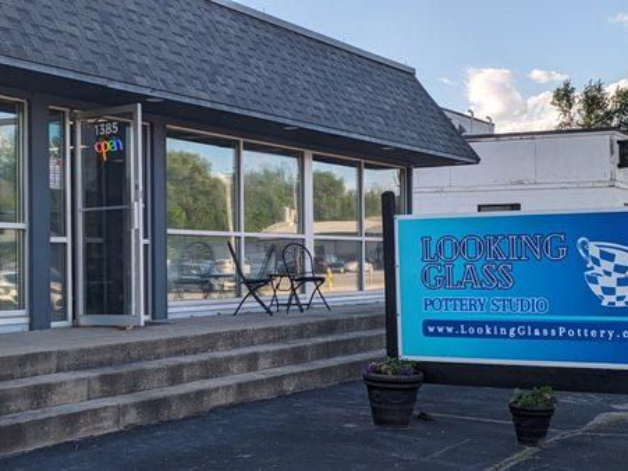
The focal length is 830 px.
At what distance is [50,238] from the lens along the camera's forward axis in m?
8.55

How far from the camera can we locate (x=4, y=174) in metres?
8.19

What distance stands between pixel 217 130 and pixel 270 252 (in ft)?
6.41

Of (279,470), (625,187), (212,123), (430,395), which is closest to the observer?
(279,470)

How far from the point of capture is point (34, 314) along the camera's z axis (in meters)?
8.22

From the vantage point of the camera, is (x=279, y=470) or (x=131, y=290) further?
(x=131, y=290)

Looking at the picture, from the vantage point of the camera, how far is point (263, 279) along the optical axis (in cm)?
1039

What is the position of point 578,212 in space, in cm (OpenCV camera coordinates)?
(202, -18, 634)

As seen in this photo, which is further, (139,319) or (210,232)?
(210,232)

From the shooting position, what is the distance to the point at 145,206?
9.59 meters

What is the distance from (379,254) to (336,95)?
3564 mm

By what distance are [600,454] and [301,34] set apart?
779cm

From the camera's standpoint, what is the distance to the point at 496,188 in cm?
2226

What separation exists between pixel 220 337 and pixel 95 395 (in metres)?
1.73

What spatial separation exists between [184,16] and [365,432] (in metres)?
5.40

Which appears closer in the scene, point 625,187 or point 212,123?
point 212,123

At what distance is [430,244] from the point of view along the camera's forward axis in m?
6.95

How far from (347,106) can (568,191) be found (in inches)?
465

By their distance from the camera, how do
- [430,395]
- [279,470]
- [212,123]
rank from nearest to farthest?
[279,470] < [430,395] < [212,123]

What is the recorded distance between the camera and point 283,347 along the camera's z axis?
851 centimetres

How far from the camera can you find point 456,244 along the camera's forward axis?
684 cm

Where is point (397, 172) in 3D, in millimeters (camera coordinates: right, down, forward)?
(1432, -1086, 14260)

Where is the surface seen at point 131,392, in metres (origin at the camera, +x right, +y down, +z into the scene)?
(-1.51, 1.30, 6.91)
